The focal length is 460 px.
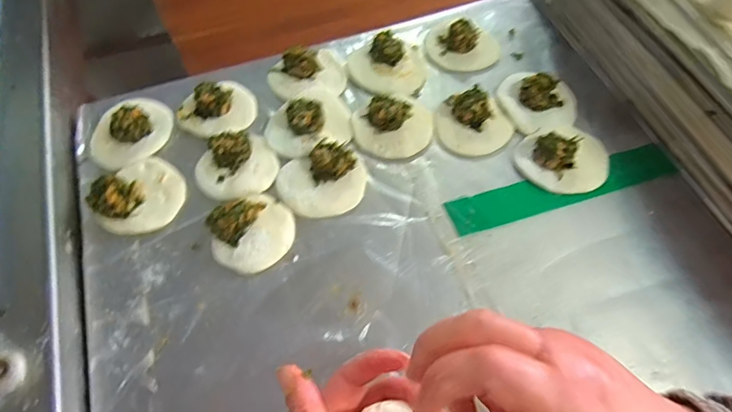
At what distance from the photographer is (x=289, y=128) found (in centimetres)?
55.4

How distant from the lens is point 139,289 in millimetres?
469

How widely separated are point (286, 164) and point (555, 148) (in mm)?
299

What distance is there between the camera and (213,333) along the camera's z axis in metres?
0.439

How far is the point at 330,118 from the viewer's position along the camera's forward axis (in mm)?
558

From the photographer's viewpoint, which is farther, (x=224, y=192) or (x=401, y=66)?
(x=401, y=66)

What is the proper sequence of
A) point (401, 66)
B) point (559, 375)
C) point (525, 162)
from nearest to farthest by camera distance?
point (559, 375) → point (525, 162) → point (401, 66)

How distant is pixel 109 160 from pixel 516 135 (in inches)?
18.90

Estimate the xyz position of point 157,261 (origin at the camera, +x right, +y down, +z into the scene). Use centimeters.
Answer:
(-21.6, 5.8, 48.2)

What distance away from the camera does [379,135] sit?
55.2cm

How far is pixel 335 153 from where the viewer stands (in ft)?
1.682

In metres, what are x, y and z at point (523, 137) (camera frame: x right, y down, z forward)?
(0.187, -0.081, 0.552)

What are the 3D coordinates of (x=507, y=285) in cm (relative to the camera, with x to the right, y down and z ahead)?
(14.0, 7.8, 46.1)

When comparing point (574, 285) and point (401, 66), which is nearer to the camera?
point (574, 285)

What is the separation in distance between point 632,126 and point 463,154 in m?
0.221

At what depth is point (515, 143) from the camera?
0.543m

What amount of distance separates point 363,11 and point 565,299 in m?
1.008

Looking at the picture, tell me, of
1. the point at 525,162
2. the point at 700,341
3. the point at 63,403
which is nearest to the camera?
the point at 63,403

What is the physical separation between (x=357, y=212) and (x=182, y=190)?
19.9 centimetres

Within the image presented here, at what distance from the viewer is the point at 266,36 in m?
1.177

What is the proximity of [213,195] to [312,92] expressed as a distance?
0.583ft

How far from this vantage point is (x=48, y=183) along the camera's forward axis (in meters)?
0.486

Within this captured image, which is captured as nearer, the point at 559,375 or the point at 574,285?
the point at 559,375
